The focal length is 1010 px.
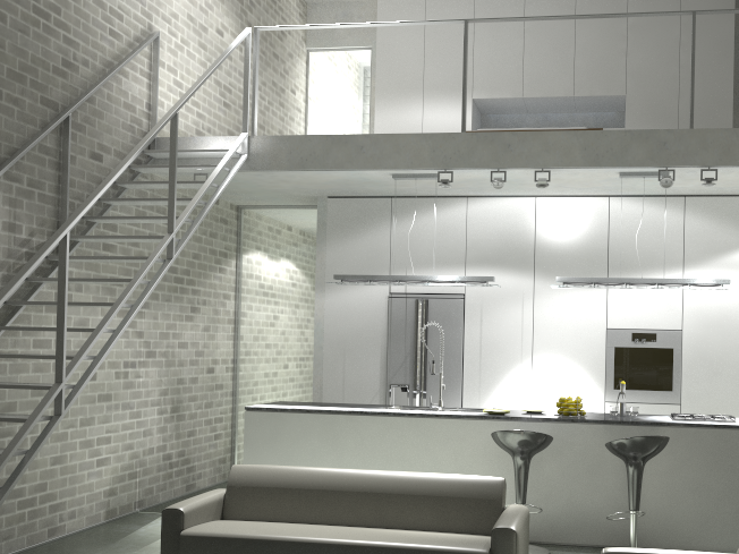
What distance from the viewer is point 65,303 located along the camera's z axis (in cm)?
596

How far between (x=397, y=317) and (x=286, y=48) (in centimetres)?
447

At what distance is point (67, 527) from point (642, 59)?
808cm

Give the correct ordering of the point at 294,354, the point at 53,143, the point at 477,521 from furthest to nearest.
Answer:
1. the point at 294,354
2. the point at 53,143
3. the point at 477,521

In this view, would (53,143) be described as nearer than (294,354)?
Yes

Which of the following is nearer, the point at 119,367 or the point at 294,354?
the point at 119,367

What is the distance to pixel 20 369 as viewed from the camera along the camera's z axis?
7138mm

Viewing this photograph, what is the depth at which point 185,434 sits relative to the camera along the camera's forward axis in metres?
9.80

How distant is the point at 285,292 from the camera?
35.9 feet

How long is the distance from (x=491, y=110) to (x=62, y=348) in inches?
311

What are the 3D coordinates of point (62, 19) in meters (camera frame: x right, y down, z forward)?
(-2.27, -1.90, 7.70)

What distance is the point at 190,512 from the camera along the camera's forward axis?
595cm

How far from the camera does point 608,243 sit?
953 centimetres

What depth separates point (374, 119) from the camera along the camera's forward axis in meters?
12.4

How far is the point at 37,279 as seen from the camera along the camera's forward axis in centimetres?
707

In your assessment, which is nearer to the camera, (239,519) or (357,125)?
(239,519)

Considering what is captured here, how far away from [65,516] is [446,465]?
116 inches

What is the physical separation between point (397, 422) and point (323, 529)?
2.14m

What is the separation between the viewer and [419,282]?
8.81m

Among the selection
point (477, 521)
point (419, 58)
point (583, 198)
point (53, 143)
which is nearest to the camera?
point (477, 521)

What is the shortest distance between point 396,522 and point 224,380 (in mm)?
4967

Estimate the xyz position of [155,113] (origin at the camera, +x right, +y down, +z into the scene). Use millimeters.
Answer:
(-1876, -1431, 9049)

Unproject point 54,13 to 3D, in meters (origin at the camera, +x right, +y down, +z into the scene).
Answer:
(-2.29, -1.93, 7.59)
